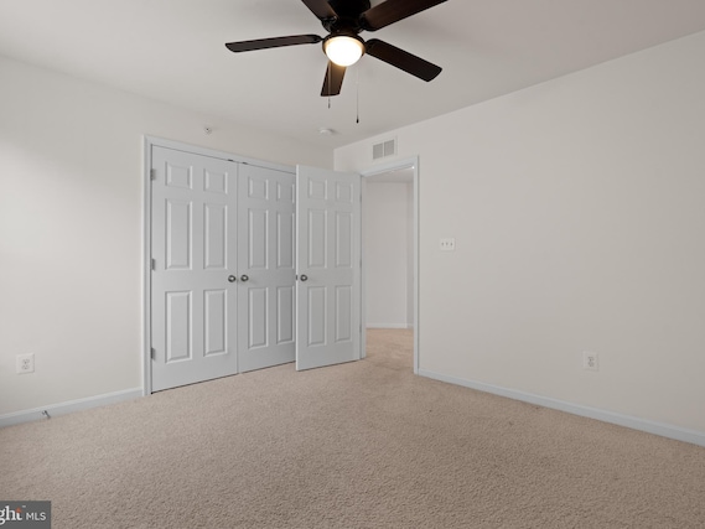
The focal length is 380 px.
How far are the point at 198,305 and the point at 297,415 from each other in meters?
1.47

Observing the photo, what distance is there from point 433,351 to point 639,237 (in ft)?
6.29

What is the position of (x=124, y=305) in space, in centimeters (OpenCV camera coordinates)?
(-186, 33, 313)

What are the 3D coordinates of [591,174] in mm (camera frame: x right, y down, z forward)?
(1714, -647, 2656)

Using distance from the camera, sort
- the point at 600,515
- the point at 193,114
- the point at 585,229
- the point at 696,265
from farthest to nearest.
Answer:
1. the point at 193,114
2. the point at 585,229
3. the point at 696,265
4. the point at 600,515

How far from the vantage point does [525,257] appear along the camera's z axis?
9.82ft

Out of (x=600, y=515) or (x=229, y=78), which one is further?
(x=229, y=78)

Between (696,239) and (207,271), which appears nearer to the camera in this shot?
(696,239)

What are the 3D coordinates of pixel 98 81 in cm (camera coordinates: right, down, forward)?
(-196, -142, 297)

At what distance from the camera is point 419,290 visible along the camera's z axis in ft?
12.3

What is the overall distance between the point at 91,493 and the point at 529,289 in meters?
3.02

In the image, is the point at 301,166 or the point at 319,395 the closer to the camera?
the point at 319,395

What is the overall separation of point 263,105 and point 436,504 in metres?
3.22

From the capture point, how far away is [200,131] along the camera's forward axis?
3559mm

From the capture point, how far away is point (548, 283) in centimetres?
287

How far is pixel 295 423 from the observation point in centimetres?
260

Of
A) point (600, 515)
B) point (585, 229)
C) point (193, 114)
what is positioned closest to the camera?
point (600, 515)

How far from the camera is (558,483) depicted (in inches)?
72.3

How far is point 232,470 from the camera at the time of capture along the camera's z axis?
6.60ft

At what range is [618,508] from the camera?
1.65 metres

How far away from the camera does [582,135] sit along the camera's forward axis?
8.86ft

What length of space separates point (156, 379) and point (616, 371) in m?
3.57

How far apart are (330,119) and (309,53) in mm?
1143
